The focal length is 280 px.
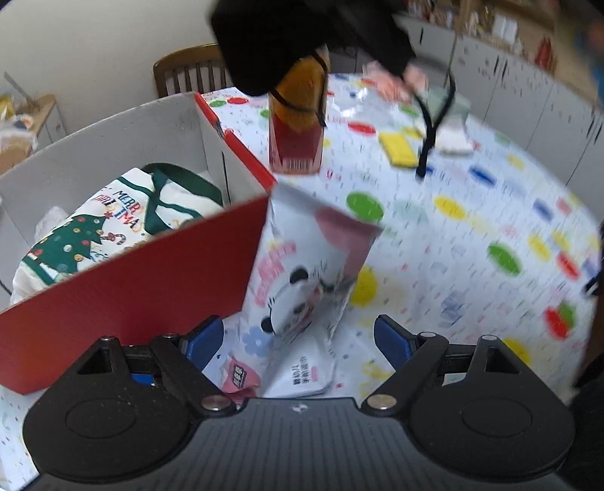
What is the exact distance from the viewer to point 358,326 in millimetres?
210

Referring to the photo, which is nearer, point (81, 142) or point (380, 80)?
point (81, 142)

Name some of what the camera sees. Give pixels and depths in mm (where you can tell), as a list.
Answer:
- panda-print soft pack [302,280]
- red box [132,280]: 127 mm
- yellow sponge [398,149]: 364 mm

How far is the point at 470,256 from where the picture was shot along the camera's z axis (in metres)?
0.262

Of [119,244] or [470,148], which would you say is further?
[470,148]

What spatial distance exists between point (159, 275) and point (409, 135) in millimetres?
451

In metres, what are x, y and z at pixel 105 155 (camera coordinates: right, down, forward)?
(-0.212, -0.105, 0.242)

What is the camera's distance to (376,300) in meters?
0.225

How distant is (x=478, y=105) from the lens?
5.211 feet

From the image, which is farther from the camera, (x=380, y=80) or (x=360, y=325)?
(x=380, y=80)

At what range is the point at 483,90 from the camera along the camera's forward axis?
1.484 m

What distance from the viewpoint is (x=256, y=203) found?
14.2 cm

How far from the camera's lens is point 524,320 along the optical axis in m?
0.211

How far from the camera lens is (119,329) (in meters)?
0.146

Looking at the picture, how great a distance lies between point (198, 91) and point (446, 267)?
3.978 ft

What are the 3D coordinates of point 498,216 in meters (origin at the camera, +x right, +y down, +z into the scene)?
(0.267, -0.046, 0.309)

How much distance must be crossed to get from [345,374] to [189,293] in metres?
0.118

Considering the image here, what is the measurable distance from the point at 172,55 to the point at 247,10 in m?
1.081
